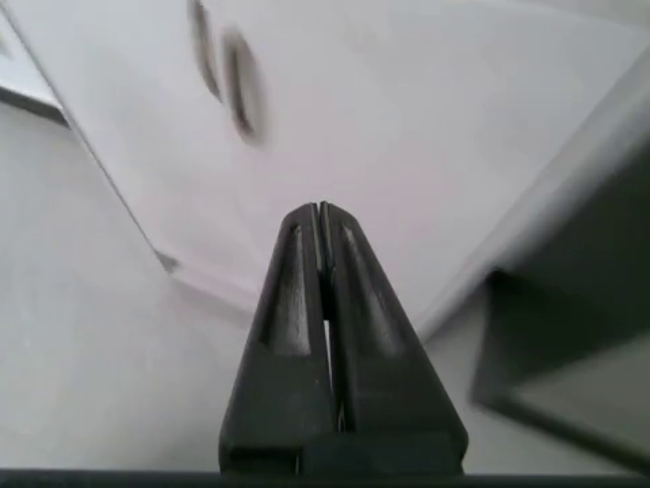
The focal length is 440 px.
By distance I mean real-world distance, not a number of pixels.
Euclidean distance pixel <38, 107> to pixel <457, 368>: 1.35 m
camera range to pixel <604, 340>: 0.59 m
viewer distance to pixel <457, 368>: 1.05 m
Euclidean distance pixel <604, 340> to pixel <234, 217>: 0.52 m
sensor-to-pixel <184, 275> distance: 1.07 m
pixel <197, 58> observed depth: 0.42 m
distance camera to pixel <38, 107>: 1.25 m
